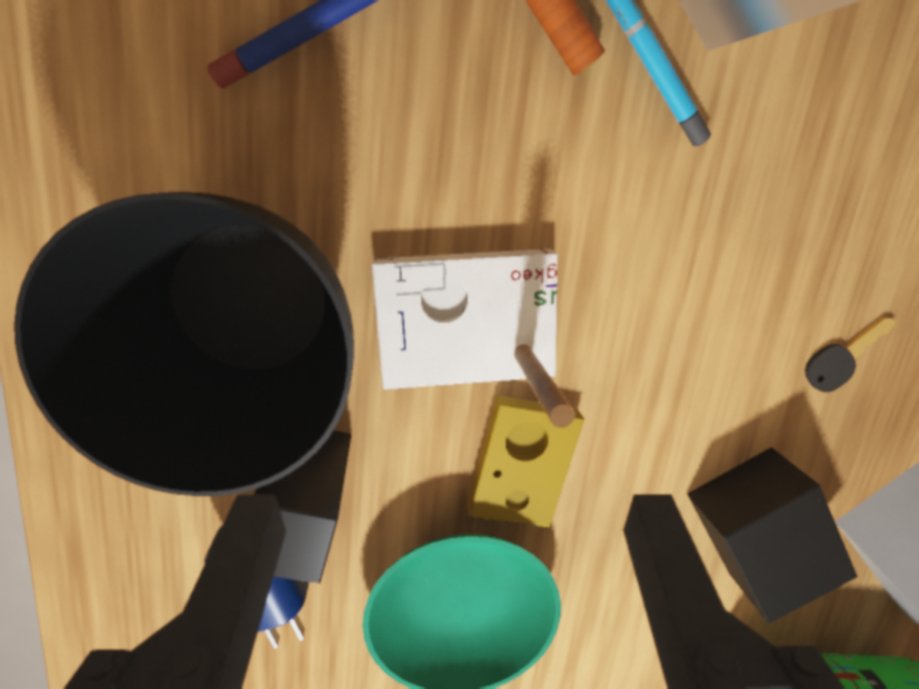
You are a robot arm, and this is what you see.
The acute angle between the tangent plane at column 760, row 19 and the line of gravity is 0°.
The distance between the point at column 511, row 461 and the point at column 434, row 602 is 9.4cm.
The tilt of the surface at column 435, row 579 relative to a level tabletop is 0°.
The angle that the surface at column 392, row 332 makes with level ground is 0°.
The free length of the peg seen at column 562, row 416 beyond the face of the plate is 6.3cm.
